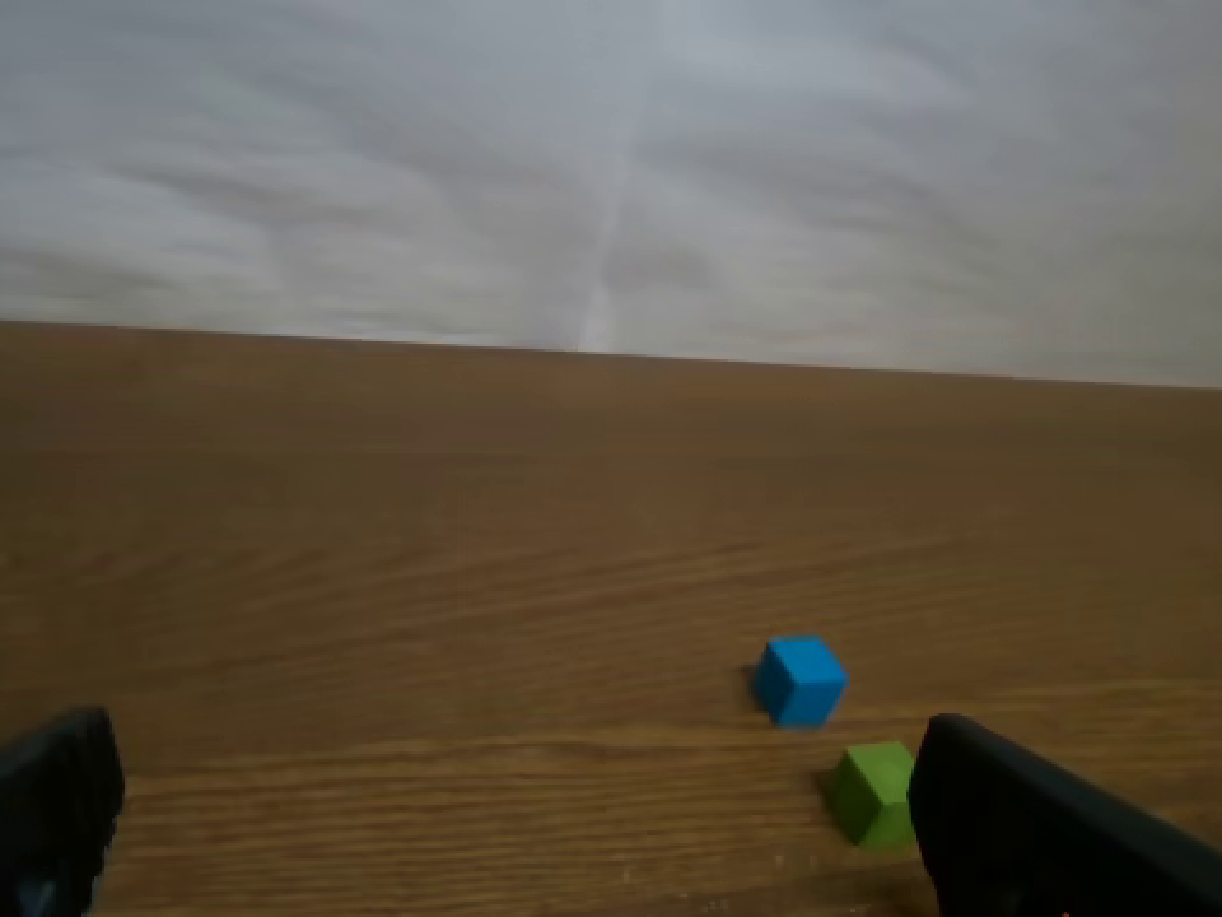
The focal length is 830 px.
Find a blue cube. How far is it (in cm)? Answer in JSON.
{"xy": [798, 683], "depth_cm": 34.8}
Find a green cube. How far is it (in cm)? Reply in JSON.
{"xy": [866, 790], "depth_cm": 31.1}
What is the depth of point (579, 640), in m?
0.386
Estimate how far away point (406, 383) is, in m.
0.589
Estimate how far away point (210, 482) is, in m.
0.448
